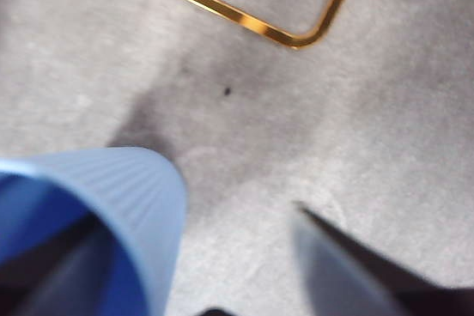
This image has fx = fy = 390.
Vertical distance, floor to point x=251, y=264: 0 mm
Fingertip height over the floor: 76 mm
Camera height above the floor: 194 mm
